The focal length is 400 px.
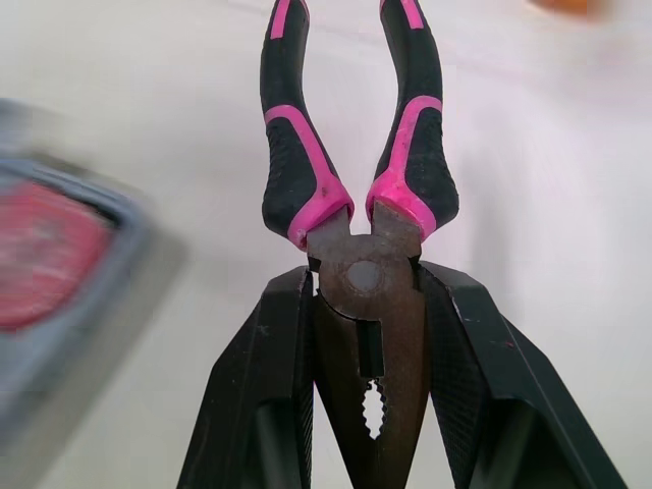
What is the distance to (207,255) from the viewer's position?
0.579ft

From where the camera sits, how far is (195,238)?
18.0 cm

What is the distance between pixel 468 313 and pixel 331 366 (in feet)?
0.09

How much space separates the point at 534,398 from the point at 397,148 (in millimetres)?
66

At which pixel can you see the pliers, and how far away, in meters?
[347, 204], 0.098 meters

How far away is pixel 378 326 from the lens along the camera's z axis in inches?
3.18

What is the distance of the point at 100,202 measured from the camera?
0.17 metres

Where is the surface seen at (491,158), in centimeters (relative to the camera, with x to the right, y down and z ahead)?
(8.8, -4.8, 21.4)

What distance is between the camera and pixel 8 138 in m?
0.19

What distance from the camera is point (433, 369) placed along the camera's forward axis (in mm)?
81

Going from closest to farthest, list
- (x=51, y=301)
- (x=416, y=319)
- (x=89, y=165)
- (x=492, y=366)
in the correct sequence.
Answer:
(x=492, y=366) < (x=416, y=319) < (x=51, y=301) < (x=89, y=165)

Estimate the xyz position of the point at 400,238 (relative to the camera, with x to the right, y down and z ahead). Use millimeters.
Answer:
(17, -2, 92)

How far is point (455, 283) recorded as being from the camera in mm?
79

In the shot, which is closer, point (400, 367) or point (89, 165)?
point (400, 367)

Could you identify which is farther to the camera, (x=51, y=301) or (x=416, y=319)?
(x=51, y=301)

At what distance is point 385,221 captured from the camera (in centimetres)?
9.5
